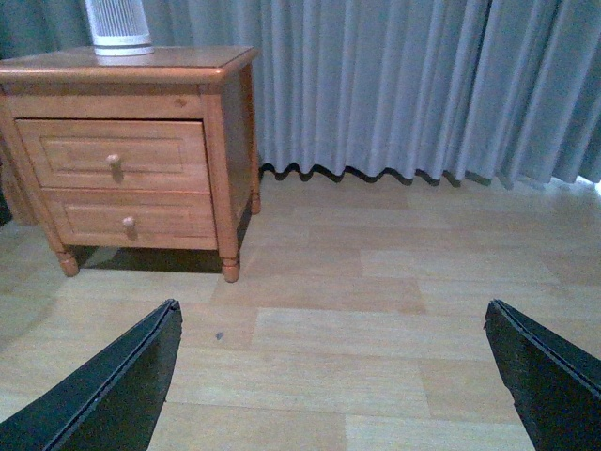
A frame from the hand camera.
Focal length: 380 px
Input: Pixel (127, 293): less than 600 mm from camera? Return a boolean.
Output: False
Input: Pixel (61, 212): less than 400 mm from camera? Return a boolean.
Output: False
Input: Pixel (292, 103): less than 2000 mm from camera? Return a boolean.
Output: True
Input: Pixel (62, 160): less than 2000 mm from camera? Return a boolean.
Output: True
